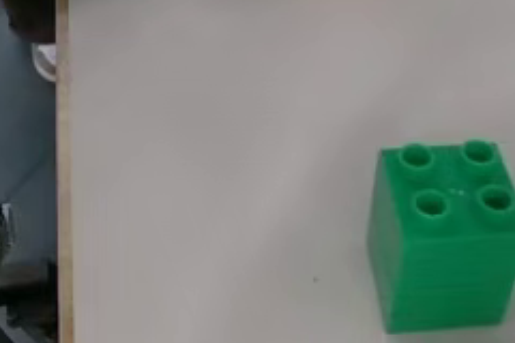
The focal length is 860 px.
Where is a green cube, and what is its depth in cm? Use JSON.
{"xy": [447, 236], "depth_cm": 19.8}
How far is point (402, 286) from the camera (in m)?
0.209
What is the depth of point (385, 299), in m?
0.221
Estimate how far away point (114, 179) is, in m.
0.263
